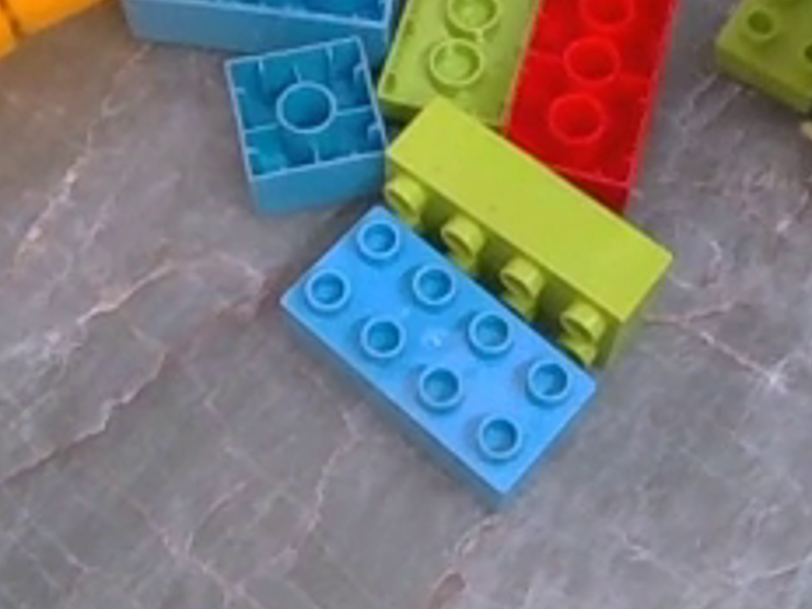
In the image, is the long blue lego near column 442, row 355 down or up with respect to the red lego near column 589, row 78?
down
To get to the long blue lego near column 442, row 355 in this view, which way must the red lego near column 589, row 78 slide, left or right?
left
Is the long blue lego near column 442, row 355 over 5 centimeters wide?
no
